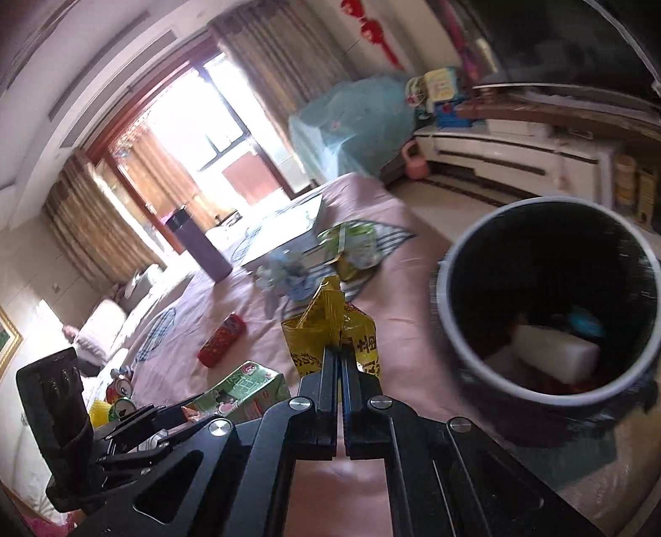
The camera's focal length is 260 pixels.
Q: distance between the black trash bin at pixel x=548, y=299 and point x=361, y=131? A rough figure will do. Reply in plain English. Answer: It's about 5 ft.
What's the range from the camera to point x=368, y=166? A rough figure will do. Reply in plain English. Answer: Its depth is about 5 ft.
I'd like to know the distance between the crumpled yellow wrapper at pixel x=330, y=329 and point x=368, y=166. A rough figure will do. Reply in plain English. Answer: Around 5 ft.
